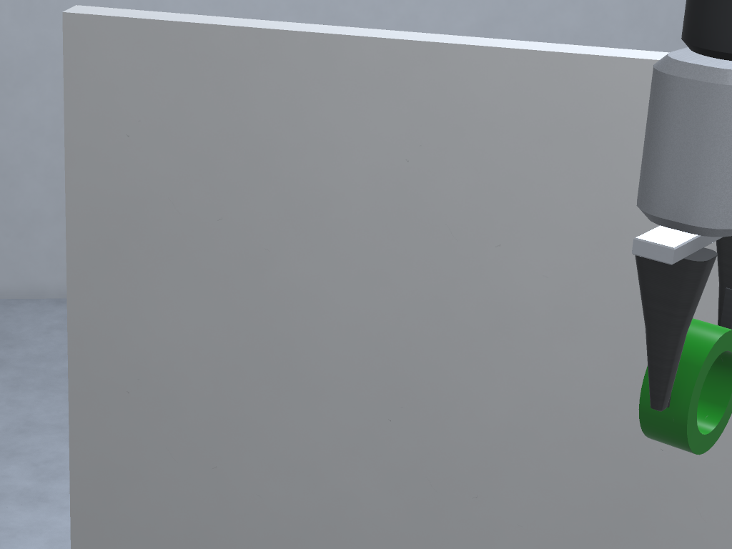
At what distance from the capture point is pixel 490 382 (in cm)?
70.1

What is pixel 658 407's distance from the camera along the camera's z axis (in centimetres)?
51.2

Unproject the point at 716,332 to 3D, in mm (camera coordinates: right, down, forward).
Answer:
(126, 21, 524)

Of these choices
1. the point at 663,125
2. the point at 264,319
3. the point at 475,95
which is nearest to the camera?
the point at 663,125

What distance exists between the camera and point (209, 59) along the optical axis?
0.67 metres

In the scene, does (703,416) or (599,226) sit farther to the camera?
(599,226)

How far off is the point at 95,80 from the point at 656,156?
29.8cm

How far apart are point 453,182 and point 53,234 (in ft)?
7.85

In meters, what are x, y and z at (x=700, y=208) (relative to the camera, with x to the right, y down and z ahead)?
(0.110, -0.022, 0.479)

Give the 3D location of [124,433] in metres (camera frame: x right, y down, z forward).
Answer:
(-0.122, 0.080, 0.736)

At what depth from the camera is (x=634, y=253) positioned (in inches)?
18.98

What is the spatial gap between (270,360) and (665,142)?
0.29 metres

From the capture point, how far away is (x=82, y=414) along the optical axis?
2.414 feet

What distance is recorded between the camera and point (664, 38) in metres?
3.03

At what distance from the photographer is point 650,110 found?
486 mm

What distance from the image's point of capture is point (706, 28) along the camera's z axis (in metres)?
0.48

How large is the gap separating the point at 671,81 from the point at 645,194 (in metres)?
0.04

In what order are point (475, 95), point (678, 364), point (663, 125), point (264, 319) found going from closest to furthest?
point (663, 125)
point (678, 364)
point (475, 95)
point (264, 319)

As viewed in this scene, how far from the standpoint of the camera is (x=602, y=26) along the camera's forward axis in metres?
3.00

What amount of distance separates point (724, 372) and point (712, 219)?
0.290 feet

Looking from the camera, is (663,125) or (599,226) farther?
(599,226)

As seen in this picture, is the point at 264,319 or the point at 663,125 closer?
the point at 663,125

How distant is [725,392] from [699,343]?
0.122 feet
